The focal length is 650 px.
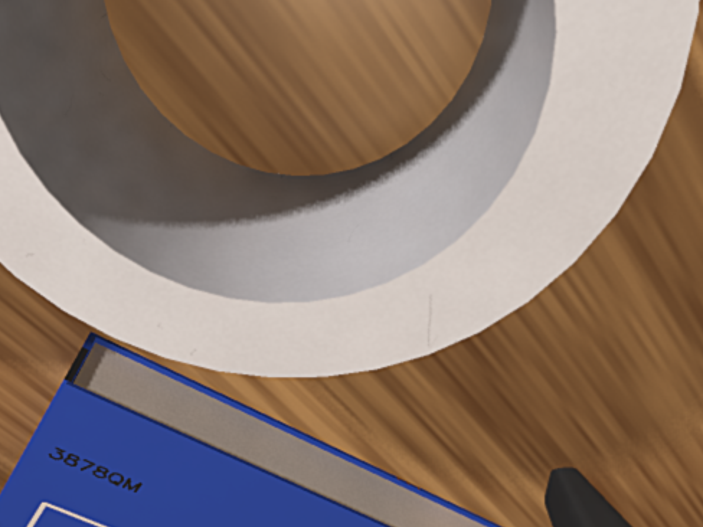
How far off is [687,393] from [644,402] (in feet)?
0.036

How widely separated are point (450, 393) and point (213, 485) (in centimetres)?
7.0

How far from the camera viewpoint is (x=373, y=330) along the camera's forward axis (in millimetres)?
109

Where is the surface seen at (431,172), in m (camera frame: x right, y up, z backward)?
(0.015, 0.017, -0.122)

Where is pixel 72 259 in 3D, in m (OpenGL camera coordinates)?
(-0.045, 0.001, -0.102)

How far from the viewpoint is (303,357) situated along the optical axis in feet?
0.369

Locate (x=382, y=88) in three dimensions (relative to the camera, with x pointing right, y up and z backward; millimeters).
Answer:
(6, 36, -135)

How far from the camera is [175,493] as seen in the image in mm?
179

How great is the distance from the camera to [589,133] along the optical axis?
0.292 feet

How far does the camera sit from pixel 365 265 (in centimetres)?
11.0

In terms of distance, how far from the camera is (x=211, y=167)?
0.452ft

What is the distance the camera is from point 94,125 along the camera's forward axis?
0.113 m

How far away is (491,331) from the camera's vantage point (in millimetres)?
170

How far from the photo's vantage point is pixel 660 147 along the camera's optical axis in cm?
14.1
